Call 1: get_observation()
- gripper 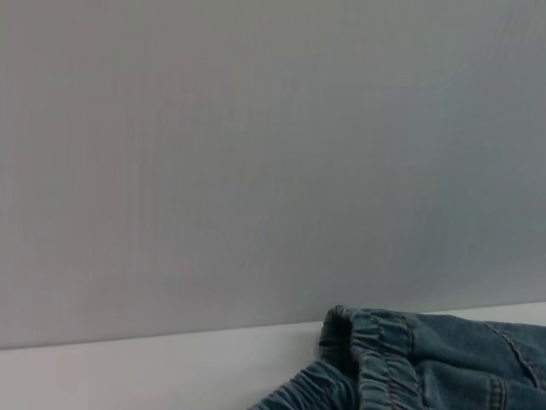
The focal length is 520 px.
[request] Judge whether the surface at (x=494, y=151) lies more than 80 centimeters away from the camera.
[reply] No.
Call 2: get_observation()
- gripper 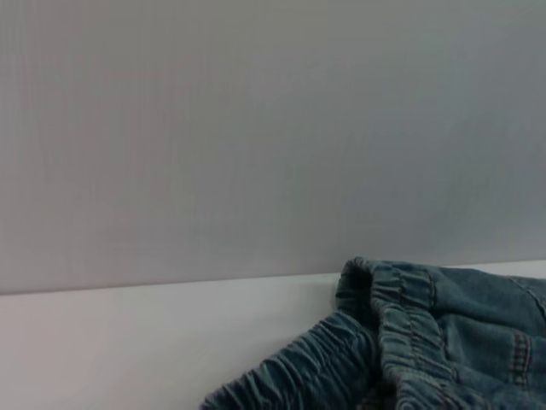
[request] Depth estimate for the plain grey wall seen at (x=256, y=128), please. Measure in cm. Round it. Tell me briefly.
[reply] 29 centimeters from the camera.
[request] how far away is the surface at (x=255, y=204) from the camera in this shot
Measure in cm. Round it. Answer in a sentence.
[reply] It's roughly 32 centimeters from the lens.
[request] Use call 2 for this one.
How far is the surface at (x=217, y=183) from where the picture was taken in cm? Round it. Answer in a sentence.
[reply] That's 31 centimeters.
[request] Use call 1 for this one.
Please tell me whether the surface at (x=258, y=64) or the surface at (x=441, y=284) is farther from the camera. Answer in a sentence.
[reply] The surface at (x=441, y=284) sits farther back.
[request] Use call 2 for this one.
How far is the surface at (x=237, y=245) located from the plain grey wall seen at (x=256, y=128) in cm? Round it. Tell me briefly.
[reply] Around 9 centimeters, point to point.
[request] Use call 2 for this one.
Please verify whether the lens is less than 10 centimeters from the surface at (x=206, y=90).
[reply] No.
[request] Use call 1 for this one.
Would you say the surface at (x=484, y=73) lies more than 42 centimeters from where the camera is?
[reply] No.
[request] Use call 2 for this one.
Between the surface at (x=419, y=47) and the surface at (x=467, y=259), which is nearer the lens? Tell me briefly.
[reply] Should be the surface at (x=419, y=47).
